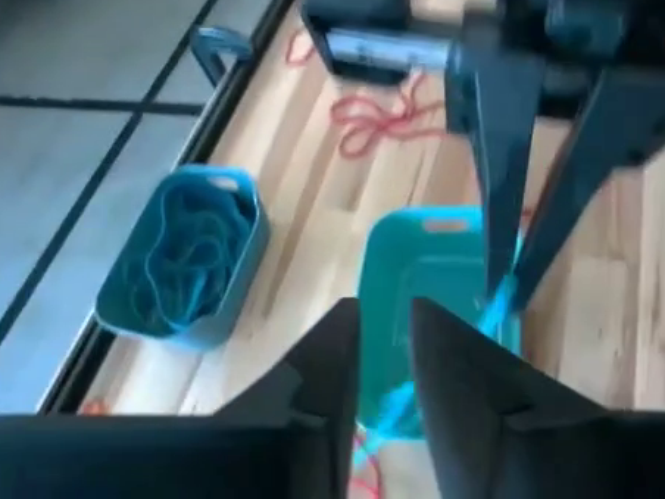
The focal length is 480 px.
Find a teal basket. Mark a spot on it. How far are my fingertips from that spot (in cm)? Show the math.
Where the fingertips would meet: pixel (390, 321), depth ≈ 11.0 cm
Teal basket: pixel (174, 290), depth ≈ 40.4 cm
Ahead = object depth - fingertip depth = 40.4 - 11.0 = 29.4 cm
Right of the fingertips ≈ -15.6 cm
Down from the fingertips ≈ 2.5 cm
Total distance = √(ahead² + right² + down²) = √(29.4² + (-15.6)² + 2.5²) = 33.4 cm
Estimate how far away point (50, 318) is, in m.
1.615
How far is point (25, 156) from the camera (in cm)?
214.0
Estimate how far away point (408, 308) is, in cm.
36.0
